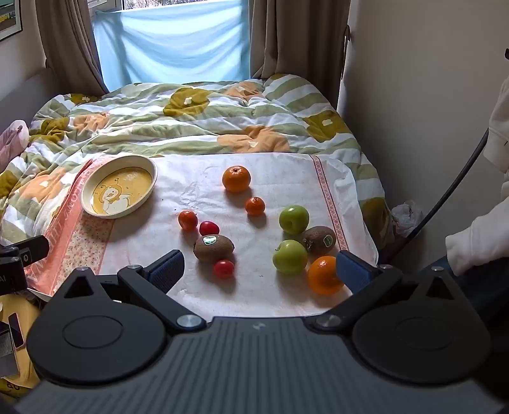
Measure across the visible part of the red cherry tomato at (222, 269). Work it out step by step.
Physical size ≈ 3.3 cm
Edges: (213, 269), (234, 269)
Size in the image = 234 - 213 = 21 px
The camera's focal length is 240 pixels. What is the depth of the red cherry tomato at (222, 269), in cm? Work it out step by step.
Depth = focal length * physical size / size in the image = 240 * 3.3 / 21 = 37.7 cm
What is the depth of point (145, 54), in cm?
136.0
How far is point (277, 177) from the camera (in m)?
0.540
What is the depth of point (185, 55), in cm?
141.8
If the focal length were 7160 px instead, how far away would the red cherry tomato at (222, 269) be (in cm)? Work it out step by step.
Depth = focal length * physical size / size in the image = 7160 * 3.3 / 21 = 1125.1 cm
